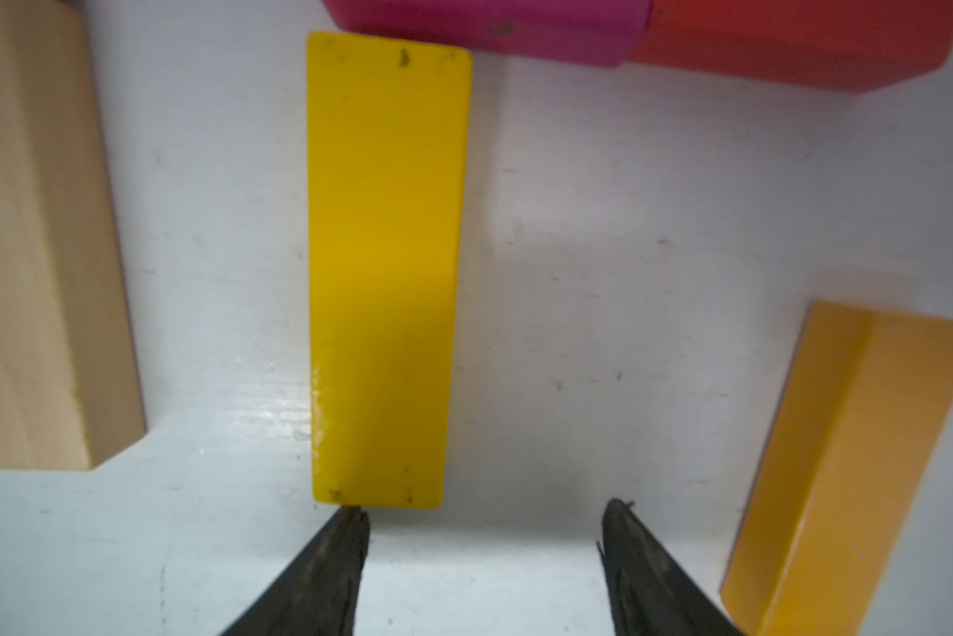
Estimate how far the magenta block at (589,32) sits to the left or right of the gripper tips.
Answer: right 1.6cm
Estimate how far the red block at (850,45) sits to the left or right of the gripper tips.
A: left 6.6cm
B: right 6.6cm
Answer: B
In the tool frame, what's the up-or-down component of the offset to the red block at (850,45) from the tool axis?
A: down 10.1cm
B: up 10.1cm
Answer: B
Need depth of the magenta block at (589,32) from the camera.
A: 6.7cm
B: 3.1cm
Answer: A
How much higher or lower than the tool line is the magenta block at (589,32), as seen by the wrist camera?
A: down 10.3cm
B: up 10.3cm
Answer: B
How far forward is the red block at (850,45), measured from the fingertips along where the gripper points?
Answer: 2.0cm
